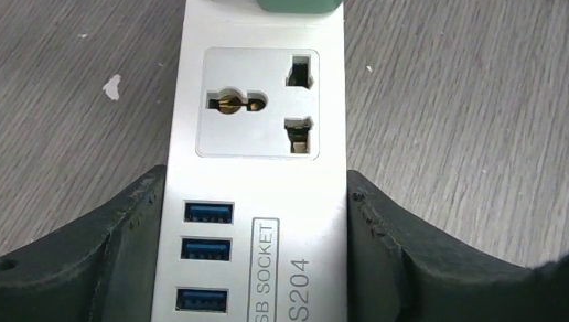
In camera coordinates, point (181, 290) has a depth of 12.0 cm.
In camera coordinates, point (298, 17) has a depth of 13.6 cm.
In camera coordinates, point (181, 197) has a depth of 12.5 cm.
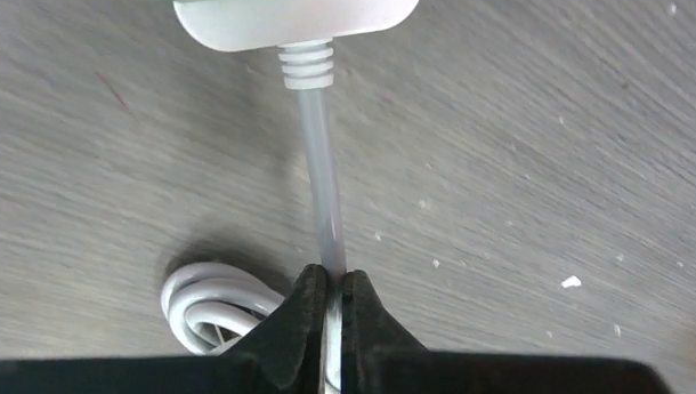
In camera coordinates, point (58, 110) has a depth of 14.9 cm.
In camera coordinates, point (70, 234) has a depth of 17.0 cm.
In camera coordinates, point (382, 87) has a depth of 17.2 cm.
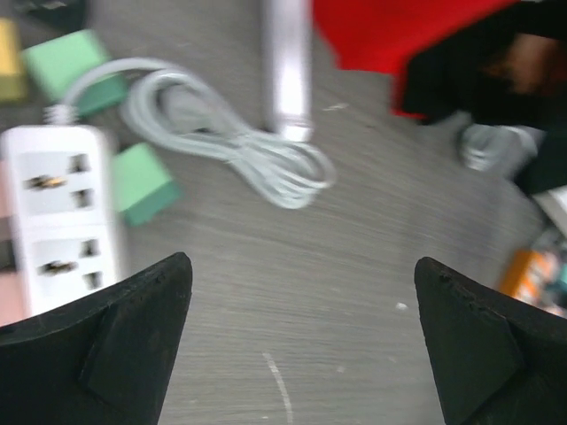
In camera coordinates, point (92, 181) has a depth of 23.9 cm.
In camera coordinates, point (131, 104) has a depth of 28.2 cm.
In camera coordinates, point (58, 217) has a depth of 22.7 cm.
